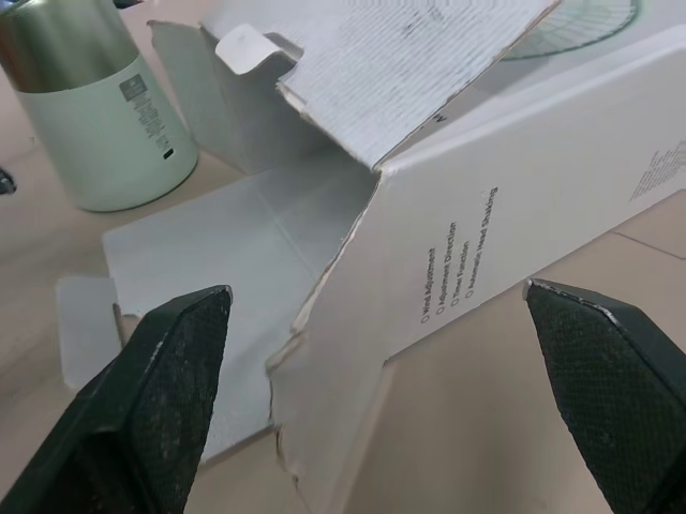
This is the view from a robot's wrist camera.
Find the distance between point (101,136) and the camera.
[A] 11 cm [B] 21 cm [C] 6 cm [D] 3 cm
B
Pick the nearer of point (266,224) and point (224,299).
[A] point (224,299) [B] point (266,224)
A
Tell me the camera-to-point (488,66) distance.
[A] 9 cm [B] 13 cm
A
